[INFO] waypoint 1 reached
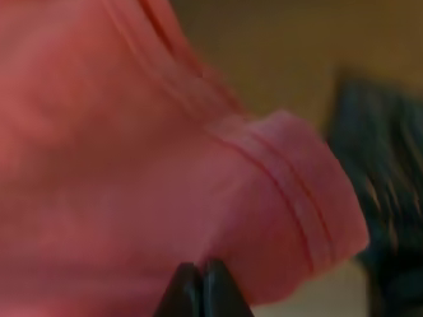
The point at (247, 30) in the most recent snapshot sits 40.9 cm from the camera.
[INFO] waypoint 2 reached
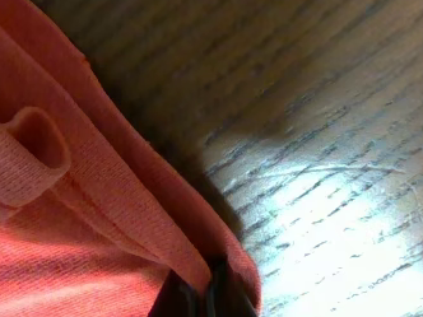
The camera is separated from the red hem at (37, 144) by 7.2 cm.
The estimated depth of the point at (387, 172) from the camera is 8.8 cm.
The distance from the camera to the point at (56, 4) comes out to 7.3 cm.
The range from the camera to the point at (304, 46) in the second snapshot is 7.7 cm.
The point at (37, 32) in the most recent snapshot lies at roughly 7.3 cm from the camera.
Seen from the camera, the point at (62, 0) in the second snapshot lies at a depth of 7.3 cm.
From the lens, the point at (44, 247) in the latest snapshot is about 8.8 cm away.
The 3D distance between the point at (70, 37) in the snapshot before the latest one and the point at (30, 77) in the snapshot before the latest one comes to 5.4 cm.
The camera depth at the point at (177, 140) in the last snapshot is 8.5 cm.
